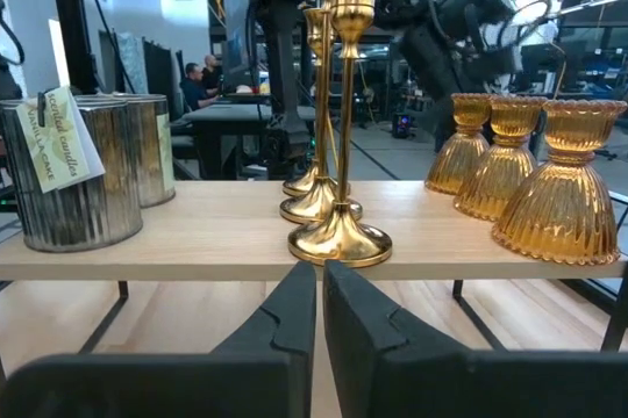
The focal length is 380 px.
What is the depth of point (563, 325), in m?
0.406
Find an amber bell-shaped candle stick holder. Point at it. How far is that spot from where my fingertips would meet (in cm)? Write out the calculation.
Where the fingertips would meet: pixel (321, 274), depth: about 10.9 cm
Amber bell-shaped candle stick holder: pixel (555, 226), depth: about 23.4 cm
Ahead = object depth - fingertip depth = 23.4 - 10.9 = 12.5 cm
Right of the fingertips: about 15.8 cm
Down from the fingertips: about -0.8 cm
Total distance = sqrt(ahead^2 + right^2 + down^2) = sqrt(12.5^2 + 15.8^2 + (-0.8)^2) = 20.2 cm
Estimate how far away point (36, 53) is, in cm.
448.0
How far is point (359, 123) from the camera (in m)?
6.572
